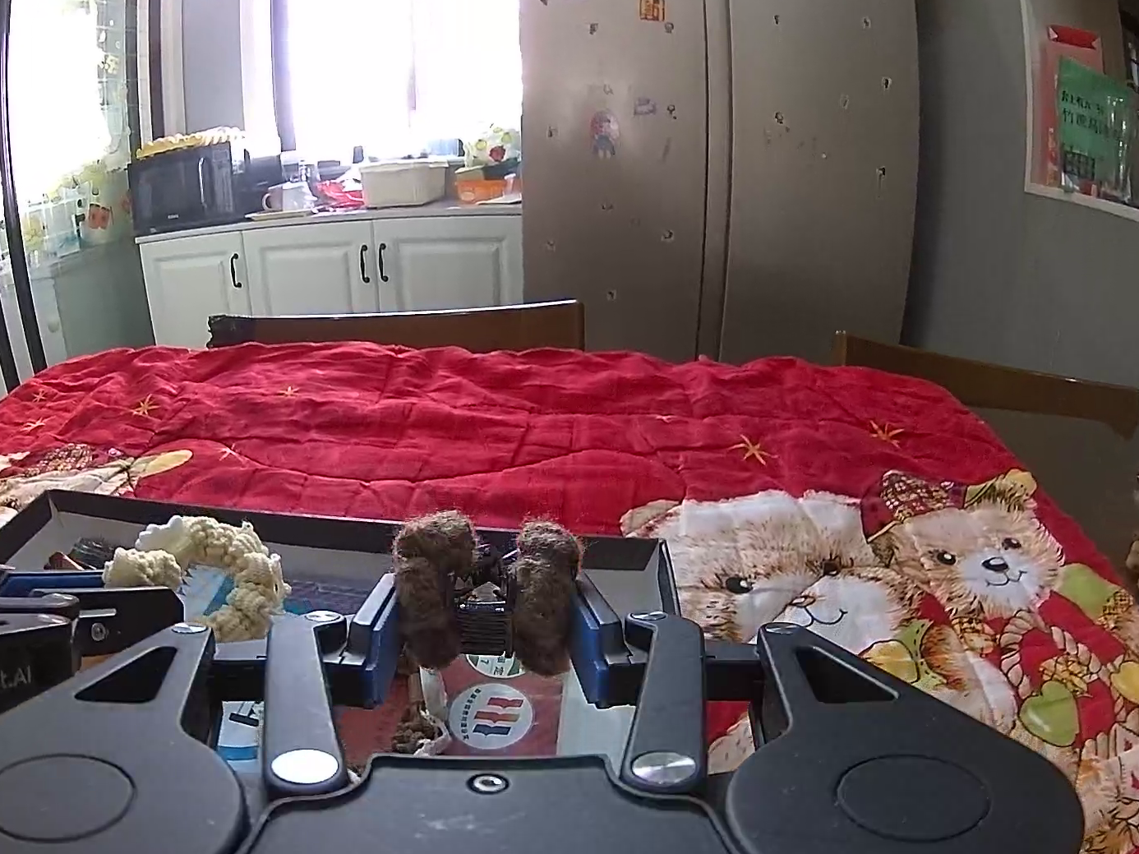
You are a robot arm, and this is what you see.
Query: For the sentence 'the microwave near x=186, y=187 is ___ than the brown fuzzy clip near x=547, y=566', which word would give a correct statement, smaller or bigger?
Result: Bigger
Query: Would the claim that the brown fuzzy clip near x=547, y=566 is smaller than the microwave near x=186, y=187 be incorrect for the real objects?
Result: No
